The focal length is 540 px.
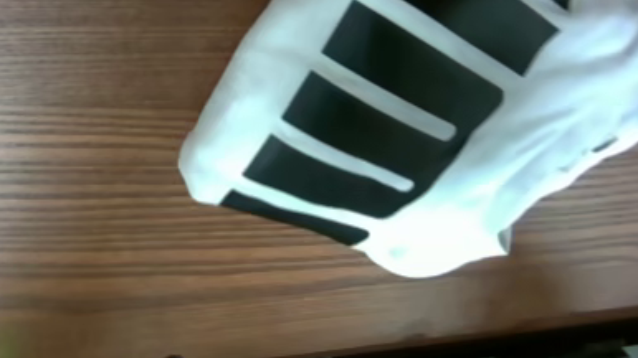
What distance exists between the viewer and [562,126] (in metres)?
0.256

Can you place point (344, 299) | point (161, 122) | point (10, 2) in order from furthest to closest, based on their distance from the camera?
point (344, 299) > point (161, 122) > point (10, 2)

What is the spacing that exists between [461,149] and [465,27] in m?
0.056

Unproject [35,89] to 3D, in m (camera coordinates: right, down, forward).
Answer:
(-0.124, -0.039, 0.222)

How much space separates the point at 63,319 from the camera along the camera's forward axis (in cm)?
31.4

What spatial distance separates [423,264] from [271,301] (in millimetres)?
108

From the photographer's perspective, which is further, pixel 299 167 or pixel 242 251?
pixel 242 251

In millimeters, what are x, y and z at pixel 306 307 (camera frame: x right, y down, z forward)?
(-10, 90, 376)

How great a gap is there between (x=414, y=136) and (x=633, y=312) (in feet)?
1.344

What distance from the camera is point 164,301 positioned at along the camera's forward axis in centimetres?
32.9

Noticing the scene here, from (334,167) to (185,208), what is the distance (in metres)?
0.107

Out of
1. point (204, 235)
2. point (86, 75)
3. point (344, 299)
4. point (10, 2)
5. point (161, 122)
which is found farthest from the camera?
point (344, 299)

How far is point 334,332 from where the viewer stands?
40.5 centimetres

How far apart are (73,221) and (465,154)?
198 millimetres

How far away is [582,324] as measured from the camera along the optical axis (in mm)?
506

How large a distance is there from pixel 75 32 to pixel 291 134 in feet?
0.331

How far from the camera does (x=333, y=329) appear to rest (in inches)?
15.79

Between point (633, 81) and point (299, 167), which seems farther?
point (633, 81)

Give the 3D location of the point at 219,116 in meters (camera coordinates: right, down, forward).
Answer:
(-0.039, -0.024, 0.206)

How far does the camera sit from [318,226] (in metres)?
0.252

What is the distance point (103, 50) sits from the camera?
0.726ft

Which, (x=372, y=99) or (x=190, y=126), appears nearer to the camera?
(x=372, y=99)

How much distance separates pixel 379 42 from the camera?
0.195m
